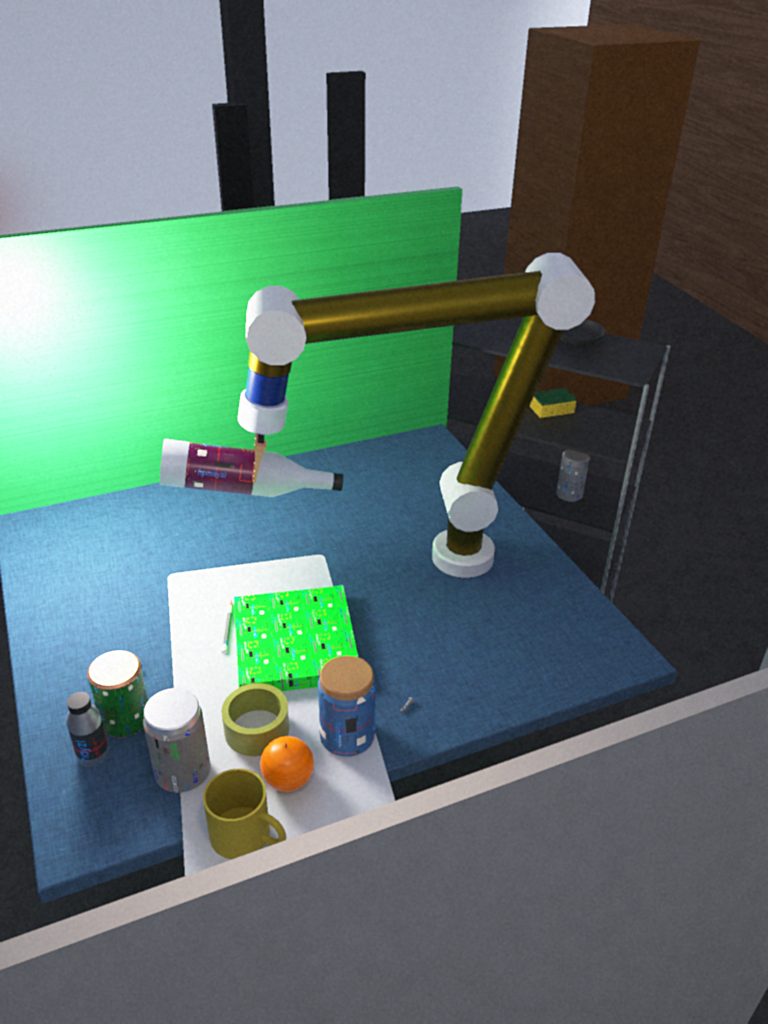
**Question:** please estimate depth for the jar at column 346, row 706
Use m. A rough figure will do.
**Answer:** around 1.2m

**Question:** In this picture, how far from the camera is point column 615, row 44 (m)? A rough figure will do.
**Answer:** around 2.9m

**Question:** Please estimate how far the bottle at column 86, row 730 lies from the mug at column 235, row 803. Use m. A rough figure will do.
**Answer:** around 0.2m

**Question:** Tell me the distance from the camera to the bottle at column 86, row 730. Use m. A rough figure will do.
**Answer:** around 1.2m

